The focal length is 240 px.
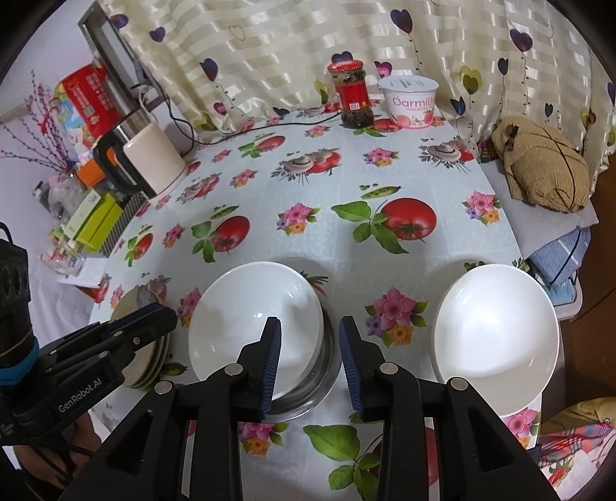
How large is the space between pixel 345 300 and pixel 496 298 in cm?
14.2

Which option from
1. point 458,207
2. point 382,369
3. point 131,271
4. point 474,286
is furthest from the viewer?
point 131,271

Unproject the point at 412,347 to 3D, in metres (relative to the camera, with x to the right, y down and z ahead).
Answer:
(0.092, 0.075, 0.184)

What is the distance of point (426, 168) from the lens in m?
0.294

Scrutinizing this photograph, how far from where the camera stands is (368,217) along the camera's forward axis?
27.4 centimetres

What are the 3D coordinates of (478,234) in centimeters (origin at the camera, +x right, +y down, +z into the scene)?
(19.4, -3.1, 21.6)

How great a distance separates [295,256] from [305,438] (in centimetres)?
19.4

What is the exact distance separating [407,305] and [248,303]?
14.3 centimetres

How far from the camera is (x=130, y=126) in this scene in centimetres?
36.9

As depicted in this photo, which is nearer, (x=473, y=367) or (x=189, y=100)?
(x=473, y=367)

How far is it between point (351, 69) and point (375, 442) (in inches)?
19.58

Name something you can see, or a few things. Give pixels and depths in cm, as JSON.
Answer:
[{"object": "cream kettle", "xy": [150, 162], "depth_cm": 43.3}, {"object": "yogurt tub", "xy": [410, 100], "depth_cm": 30.8}, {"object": "steel bowl", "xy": [323, 382], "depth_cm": 15.8}, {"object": "white bowl", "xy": [254, 328], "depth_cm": 18.0}, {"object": "red-lidded jar", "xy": [352, 96], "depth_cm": 34.4}]

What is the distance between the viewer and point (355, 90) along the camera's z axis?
33.3 cm

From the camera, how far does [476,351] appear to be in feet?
0.523

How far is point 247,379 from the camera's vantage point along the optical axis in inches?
2.79

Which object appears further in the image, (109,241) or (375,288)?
(109,241)

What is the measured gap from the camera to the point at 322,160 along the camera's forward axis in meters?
0.369

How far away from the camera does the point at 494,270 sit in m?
0.137
